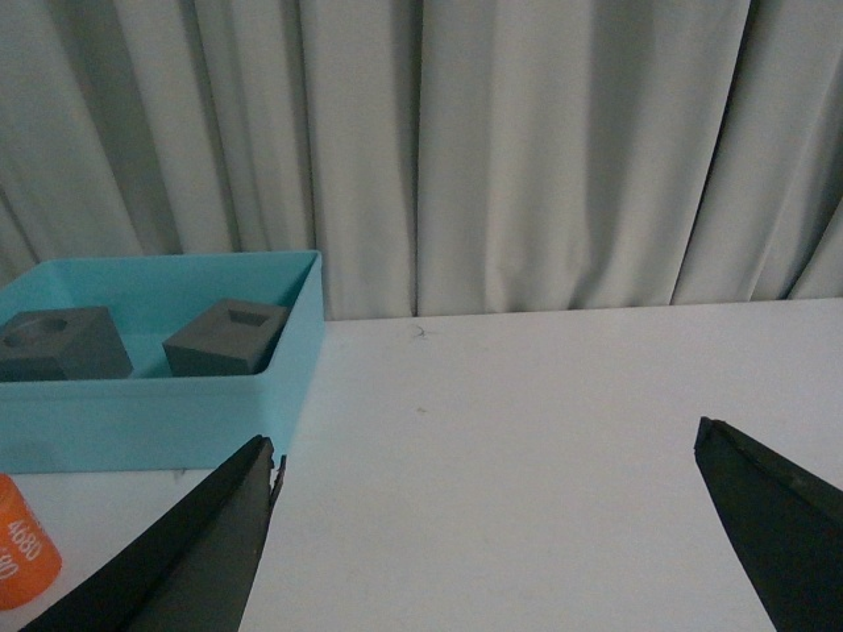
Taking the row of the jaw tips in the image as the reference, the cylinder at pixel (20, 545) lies below it.
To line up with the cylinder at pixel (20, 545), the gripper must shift left.
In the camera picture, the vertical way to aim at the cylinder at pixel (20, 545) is down.
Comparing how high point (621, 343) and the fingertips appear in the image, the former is higher.
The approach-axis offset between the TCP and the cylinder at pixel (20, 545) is 14 centimetres.
